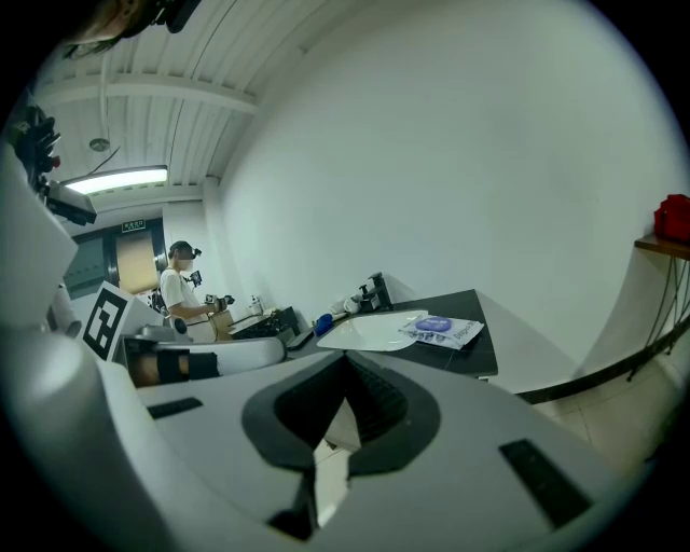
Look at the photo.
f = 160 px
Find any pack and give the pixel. (x=440, y=328)
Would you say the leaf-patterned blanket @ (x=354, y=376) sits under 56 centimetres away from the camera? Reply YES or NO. I can't tell, because I don't see any leaf-patterned blanket.
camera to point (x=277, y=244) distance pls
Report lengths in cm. 125.0 centimetres.
